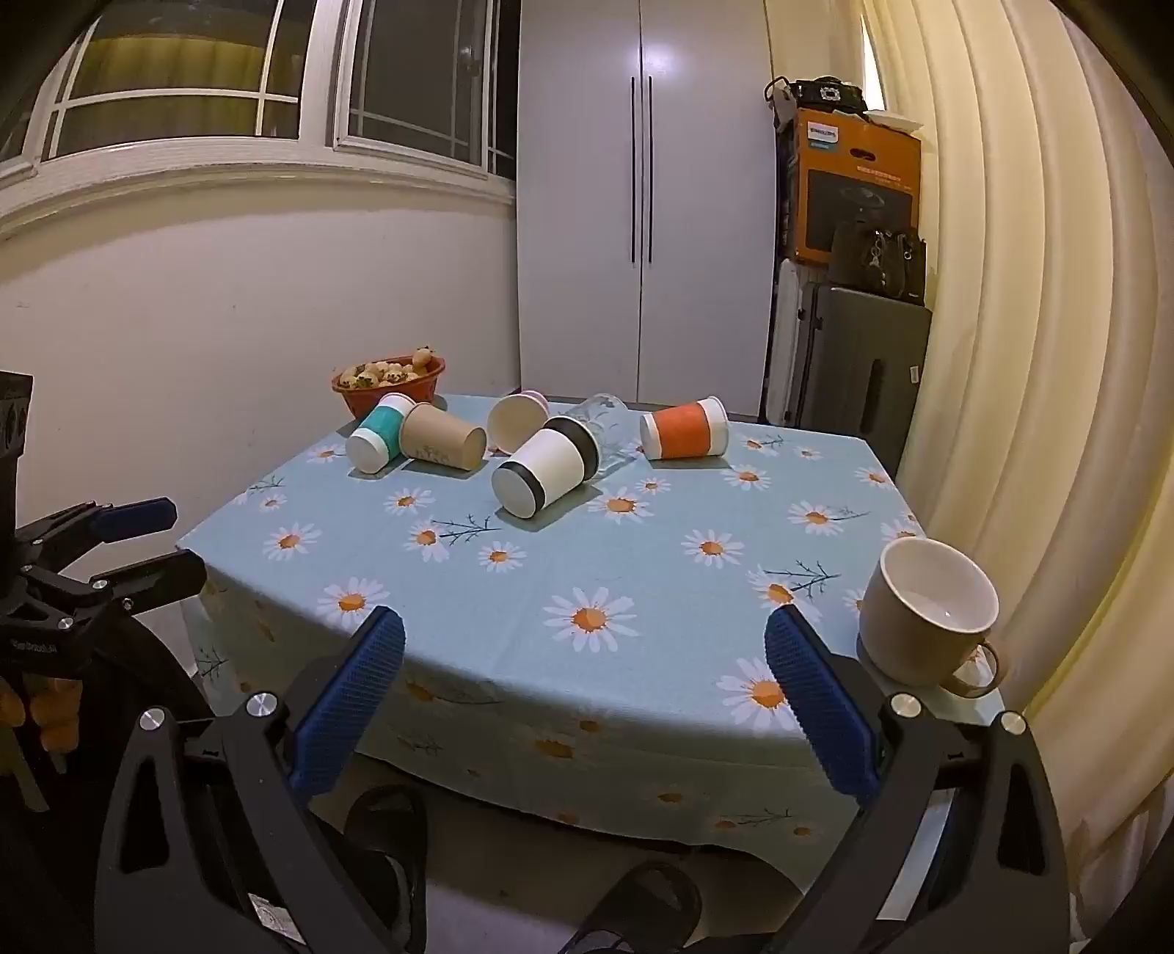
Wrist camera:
Query: Between the orange cup near (684, 428) and the blue daisy cloth, which is at greater depth?
Result: The orange cup.
Query: For this photo, is the teal-banded cup near (378, 437) or the beige mug closer to the camera?
Result: The beige mug.
Query: Order the brown cup near (442, 437) and the black-banded white cup near (547, 467) by distance to the camera: which is closest?
Result: The black-banded white cup.
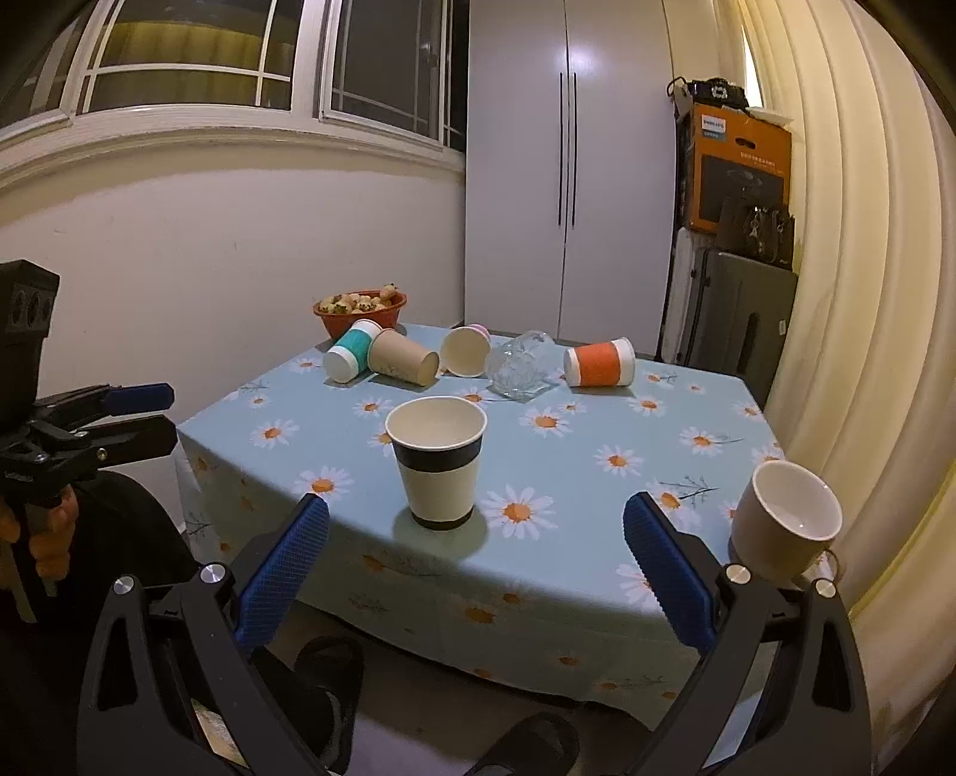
Query: Between the blue daisy cloth and the teal cup near (352, 350), which is at greater depth?
Result: The teal cup.
